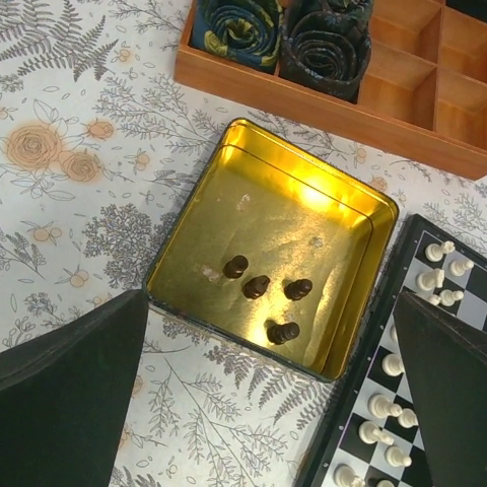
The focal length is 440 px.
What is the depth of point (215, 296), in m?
0.373
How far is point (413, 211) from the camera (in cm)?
45.9
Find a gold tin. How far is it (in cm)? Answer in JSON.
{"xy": [203, 228], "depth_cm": 38.5}
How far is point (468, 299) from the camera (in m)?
0.431
